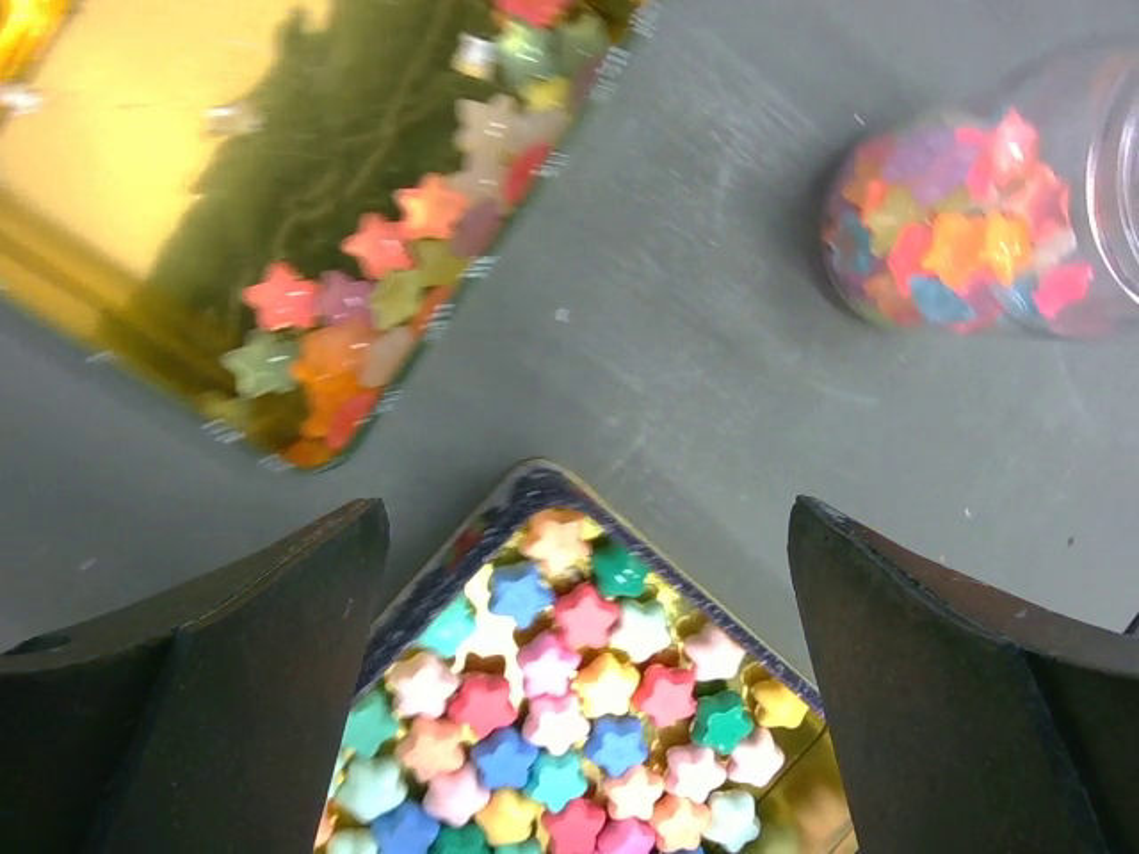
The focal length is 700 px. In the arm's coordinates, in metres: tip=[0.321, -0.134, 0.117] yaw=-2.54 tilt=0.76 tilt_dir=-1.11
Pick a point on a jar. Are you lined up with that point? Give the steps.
Jar: pixel (986, 214)
Going straight down, the gripper lands at: (550, 447)
Offset right in the image ≈ 0.111 m
Offset up in the image ≈ 0.070 m
Image right, in the arm's axes = (cos(yaw), sin(yaw)) = (cos(-2.54), sin(-2.54)) = (-0.824, -0.566)
Image up, in the arm's axes = (-sin(yaw), cos(yaw)) = (0.566, -0.824)
Move = offset right * image right + offset up * image up = 0.111 * (-0.824, -0.566) + 0.070 * (0.566, -0.824) = (-0.052, -0.121) m
Goal = tip + move = (0.321, -0.134) + (-0.052, -0.121) = (0.269, -0.255) m
Length of the move = sqrt((-0.052)^2 + (-0.121)^2) = 0.132 m
Lined up (within 0.02 m)? 0.132 >= 0.02, so no
